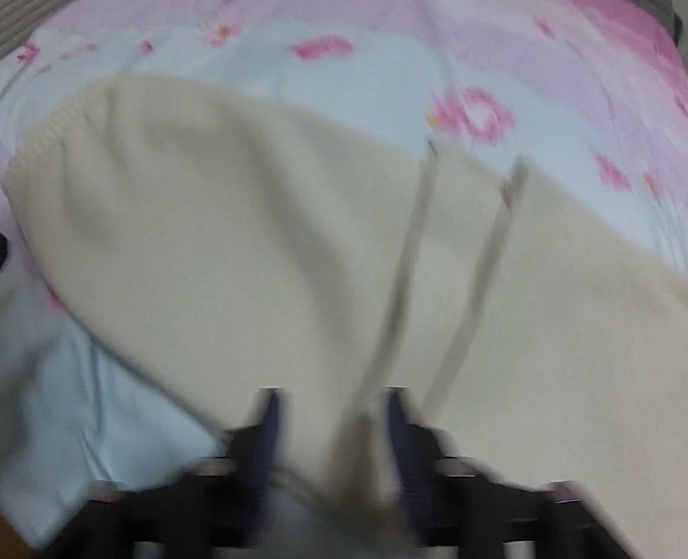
Checking: how far is the folded-over ridge at <410, 272> from my camera right now?
A: 20.4 cm
B: 11.5 cm
A
Checking: how far is the point at <513, 445> from my camera right now?
A: 15.8 cm
B: 5.9 cm
C: 9.7 cm
A
Checking: how far is the point at <589, 523> from my camera right now?
A: 1.7 cm
B: 2.9 cm
C: 5.0 cm
C
Checking: how far is the point at <257, 343> from my camera right now?
A: 9.2 cm
B: 34.9 cm
C: 17.9 cm
C
Checking: how far is the point at <312, 167> from my camera right now?
A: 21.7 cm
B: 14.3 cm
A
Checking: how far is the point at <350, 193> from my camera right now?
A: 21.9 cm
B: 9.6 cm
C: 6.4 cm
D: 14.5 cm
A
